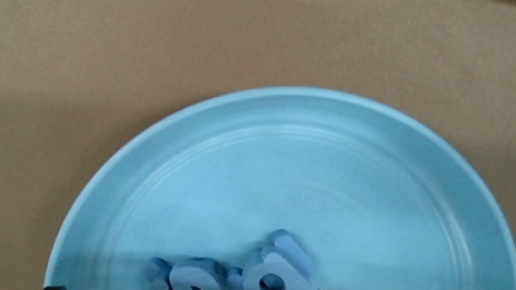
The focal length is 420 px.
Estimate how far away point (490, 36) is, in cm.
18.3
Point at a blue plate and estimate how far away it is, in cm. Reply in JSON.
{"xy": [404, 232], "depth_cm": 18.7}
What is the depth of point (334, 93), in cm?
15.6
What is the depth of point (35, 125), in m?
0.185
